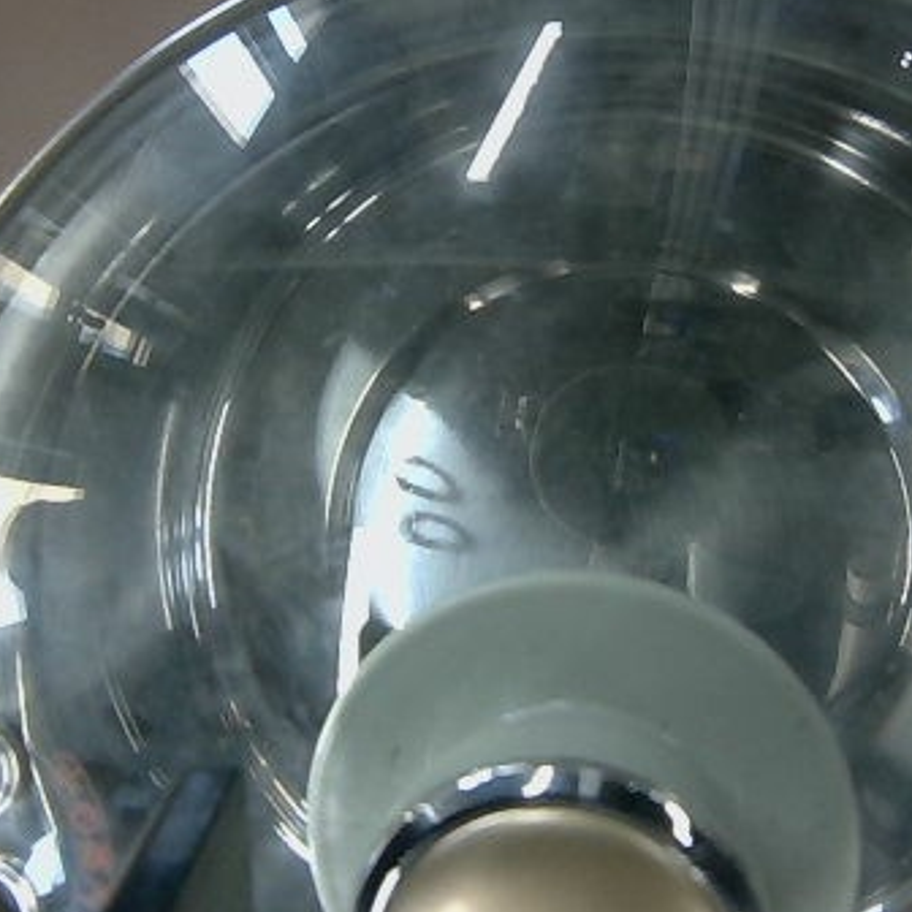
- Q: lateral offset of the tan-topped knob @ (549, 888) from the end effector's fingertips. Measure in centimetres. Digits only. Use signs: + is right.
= -1.0
